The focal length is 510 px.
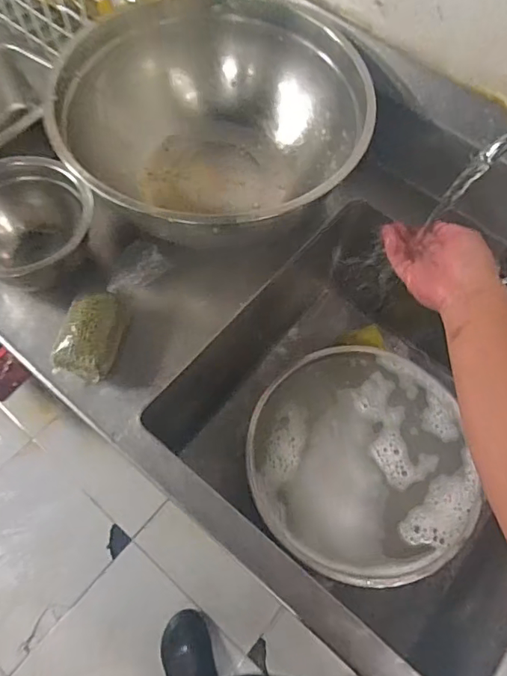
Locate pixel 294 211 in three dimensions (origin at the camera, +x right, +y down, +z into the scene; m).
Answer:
(0.064, -0.199, 0.799)

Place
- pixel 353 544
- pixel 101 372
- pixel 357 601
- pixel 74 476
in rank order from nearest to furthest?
1. pixel 101 372
2. pixel 353 544
3. pixel 357 601
4. pixel 74 476

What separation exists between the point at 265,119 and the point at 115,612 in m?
1.118

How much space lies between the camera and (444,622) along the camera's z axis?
64.1cm

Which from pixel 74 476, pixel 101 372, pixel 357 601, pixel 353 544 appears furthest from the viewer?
pixel 74 476

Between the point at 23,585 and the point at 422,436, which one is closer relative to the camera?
the point at 422,436

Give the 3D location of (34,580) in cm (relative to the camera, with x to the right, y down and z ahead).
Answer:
(-52.2, 57.8, 120.6)

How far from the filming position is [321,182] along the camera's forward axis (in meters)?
0.797

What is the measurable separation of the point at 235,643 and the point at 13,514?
2.057ft

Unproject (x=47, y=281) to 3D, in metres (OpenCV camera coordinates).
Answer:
(-0.245, -0.067, 0.604)

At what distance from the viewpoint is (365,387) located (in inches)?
29.06

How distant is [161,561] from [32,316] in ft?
2.751

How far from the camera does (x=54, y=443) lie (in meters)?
1.327

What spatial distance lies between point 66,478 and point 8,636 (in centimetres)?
35.7

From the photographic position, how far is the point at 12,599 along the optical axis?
1182 mm

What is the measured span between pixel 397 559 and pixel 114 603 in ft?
2.738

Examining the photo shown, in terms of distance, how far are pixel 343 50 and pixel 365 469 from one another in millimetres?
629

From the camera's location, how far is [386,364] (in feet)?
2.476

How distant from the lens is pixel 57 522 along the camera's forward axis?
1.264 meters

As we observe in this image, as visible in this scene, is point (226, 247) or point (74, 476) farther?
point (74, 476)

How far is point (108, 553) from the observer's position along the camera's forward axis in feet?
4.053

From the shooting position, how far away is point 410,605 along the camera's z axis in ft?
2.197

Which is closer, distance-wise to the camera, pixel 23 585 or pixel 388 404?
pixel 388 404
